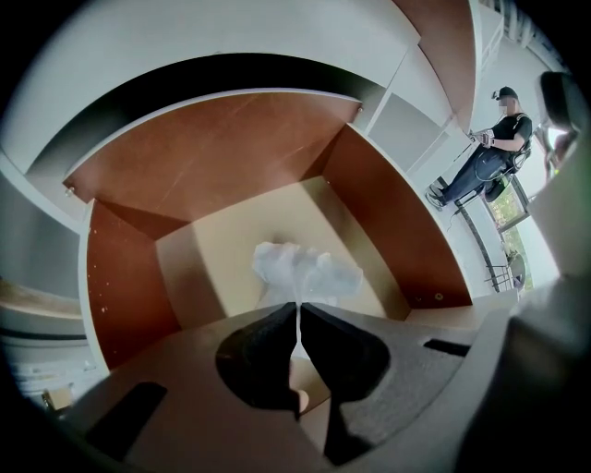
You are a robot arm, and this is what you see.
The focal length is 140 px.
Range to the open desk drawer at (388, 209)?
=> 15.5 cm
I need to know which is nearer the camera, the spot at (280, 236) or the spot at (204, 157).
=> The spot at (204, 157)
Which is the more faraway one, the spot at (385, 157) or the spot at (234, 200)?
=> The spot at (234, 200)
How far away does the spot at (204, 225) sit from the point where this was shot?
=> 15.9 cm
